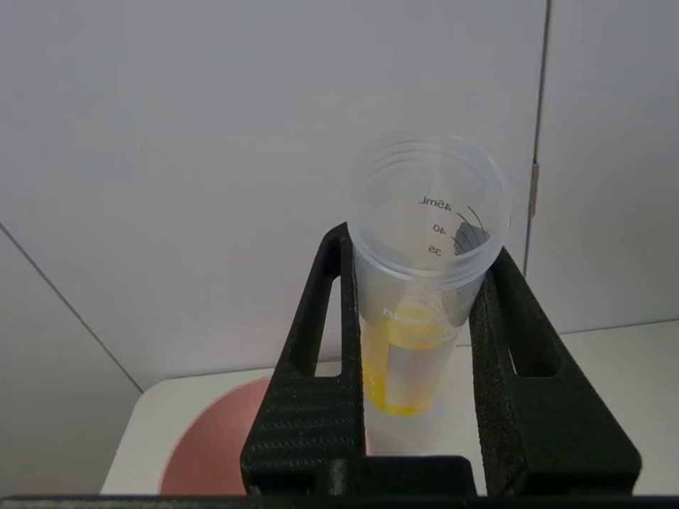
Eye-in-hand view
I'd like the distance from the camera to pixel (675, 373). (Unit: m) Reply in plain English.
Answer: The estimated depth of pixel (675, 373) from the camera is 0.375 m.
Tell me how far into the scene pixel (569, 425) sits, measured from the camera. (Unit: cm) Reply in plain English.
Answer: The z-distance from the camera to pixel (569, 425) is 6.7 cm.
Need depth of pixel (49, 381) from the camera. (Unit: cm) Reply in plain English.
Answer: Seen from the camera, pixel (49, 381) lies at a depth of 49.5 cm.
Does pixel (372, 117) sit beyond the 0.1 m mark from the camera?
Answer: yes
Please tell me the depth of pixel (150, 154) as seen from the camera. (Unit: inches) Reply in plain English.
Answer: Relative to the camera, pixel (150, 154) sits at a depth of 12.5 in.
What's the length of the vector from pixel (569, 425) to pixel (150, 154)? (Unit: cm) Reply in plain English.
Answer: Pixel (569, 425) and pixel (150, 154) are 31.4 cm apart.
